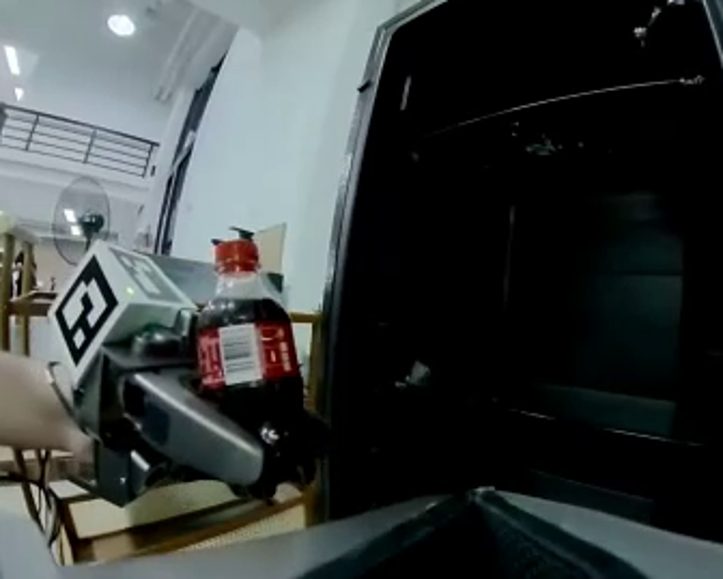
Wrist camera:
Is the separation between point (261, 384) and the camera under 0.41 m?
Yes
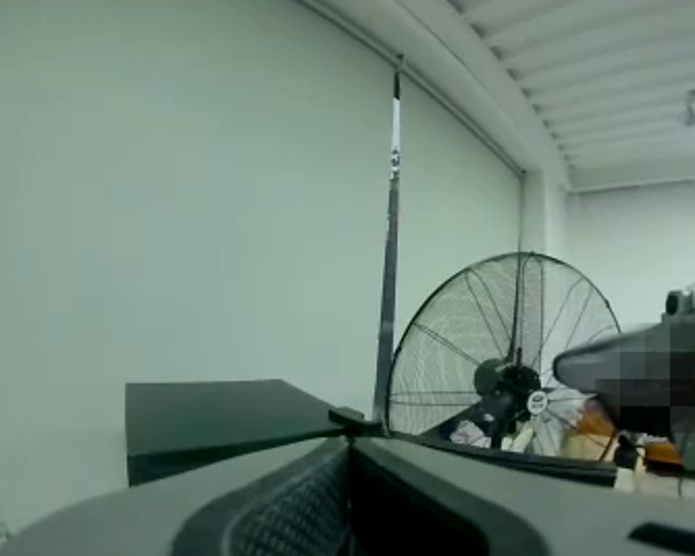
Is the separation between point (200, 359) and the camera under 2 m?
Yes
